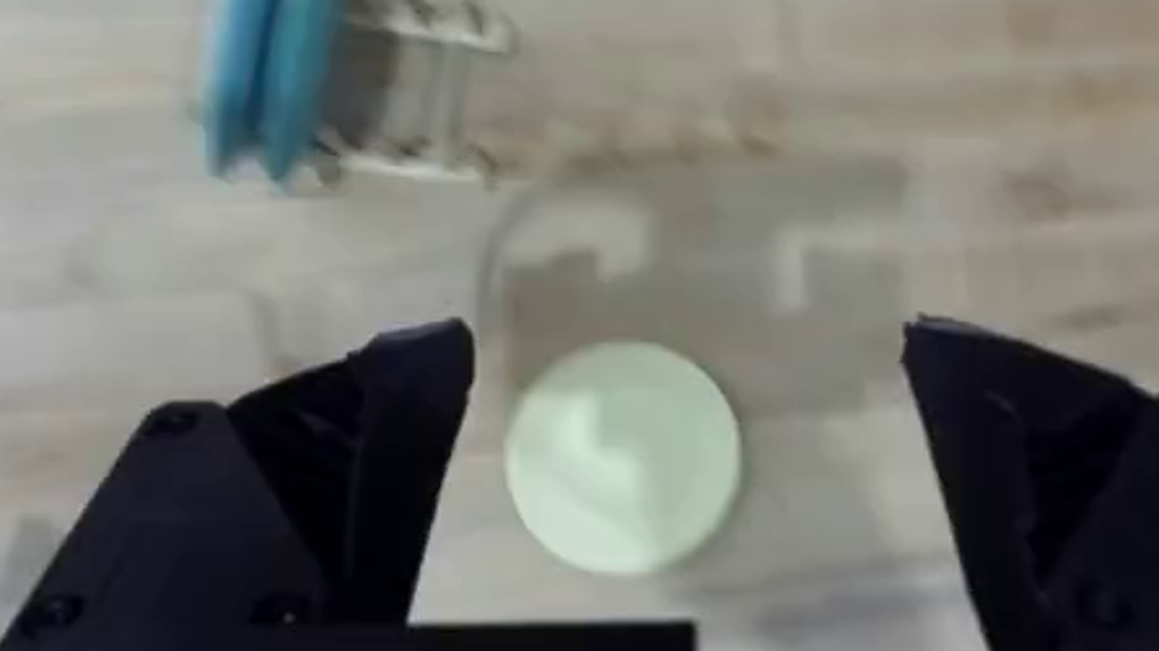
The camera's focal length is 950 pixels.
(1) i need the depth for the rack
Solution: 46.2 cm.
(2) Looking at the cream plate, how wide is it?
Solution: 11.8 cm.
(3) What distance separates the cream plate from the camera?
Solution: 47.0 cm.
